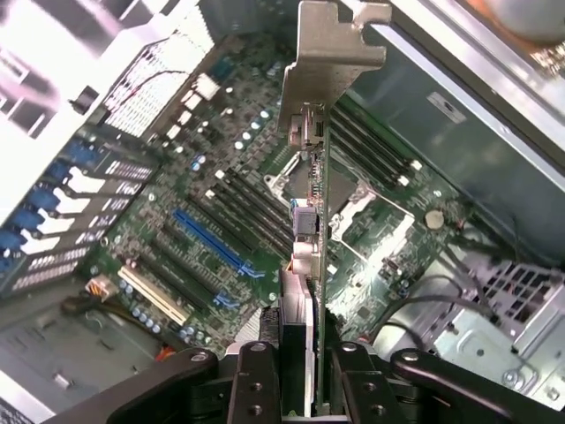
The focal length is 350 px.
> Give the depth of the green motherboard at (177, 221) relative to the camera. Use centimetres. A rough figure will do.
Approximately 37 cm.
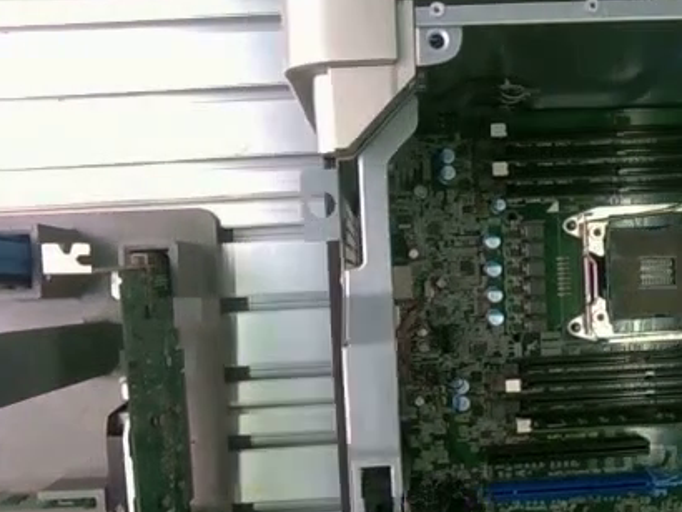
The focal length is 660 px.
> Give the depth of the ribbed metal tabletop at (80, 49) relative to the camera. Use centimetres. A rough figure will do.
Approximately 39 cm.
